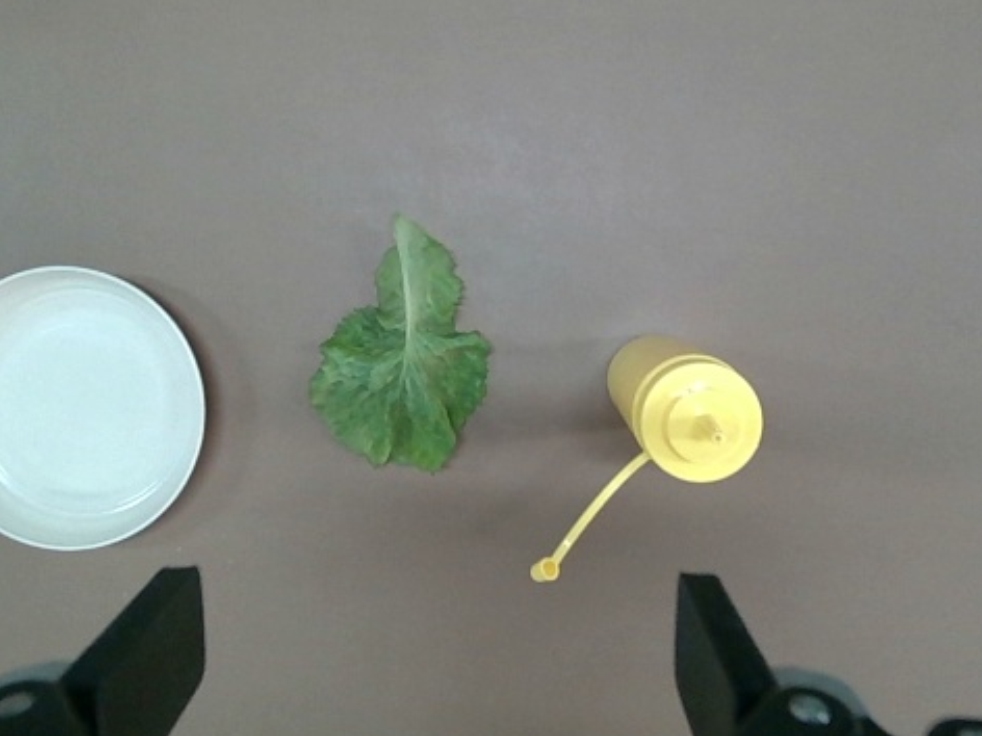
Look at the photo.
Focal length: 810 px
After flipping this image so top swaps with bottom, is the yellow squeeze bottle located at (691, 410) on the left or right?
Right
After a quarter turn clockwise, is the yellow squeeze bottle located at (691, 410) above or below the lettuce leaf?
Below
